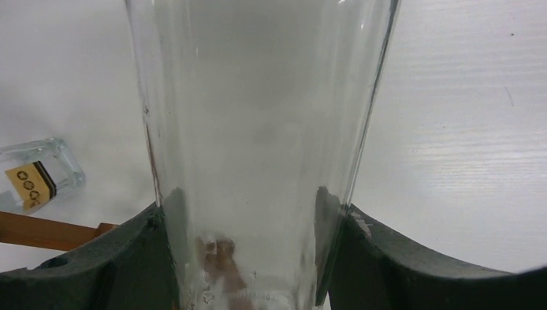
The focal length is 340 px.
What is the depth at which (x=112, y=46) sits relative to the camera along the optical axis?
314mm

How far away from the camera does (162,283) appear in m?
0.100

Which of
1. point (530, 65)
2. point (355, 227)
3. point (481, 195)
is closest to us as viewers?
point (355, 227)

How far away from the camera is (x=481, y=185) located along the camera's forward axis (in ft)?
0.872

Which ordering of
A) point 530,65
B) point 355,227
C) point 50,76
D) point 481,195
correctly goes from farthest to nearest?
point 50,76, point 481,195, point 530,65, point 355,227

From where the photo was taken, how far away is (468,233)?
0.910 feet

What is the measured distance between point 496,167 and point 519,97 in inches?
2.07

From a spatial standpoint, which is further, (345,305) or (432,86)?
(432,86)

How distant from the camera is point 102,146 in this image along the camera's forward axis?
1.135 ft

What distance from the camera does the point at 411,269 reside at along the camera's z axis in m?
0.062

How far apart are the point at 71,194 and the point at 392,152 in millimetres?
341

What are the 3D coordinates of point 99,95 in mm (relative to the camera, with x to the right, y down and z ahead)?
(-175, -60, 331)

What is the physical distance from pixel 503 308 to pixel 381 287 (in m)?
0.031

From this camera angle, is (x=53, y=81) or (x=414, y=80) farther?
(x=53, y=81)

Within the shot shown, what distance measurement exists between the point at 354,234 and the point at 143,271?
0.180ft

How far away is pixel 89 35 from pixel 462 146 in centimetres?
34.2

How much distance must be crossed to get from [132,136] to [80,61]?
9.0 cm

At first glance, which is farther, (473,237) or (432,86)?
(473,237)

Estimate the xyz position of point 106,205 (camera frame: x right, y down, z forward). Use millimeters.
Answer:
(-183, 55, 364)

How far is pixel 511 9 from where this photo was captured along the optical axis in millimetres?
234

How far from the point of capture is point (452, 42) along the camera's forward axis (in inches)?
9.70

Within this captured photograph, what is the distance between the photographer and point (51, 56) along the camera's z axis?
335mm

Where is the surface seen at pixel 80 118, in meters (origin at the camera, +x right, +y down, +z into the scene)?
(-0.202, -0.038, 0.344)
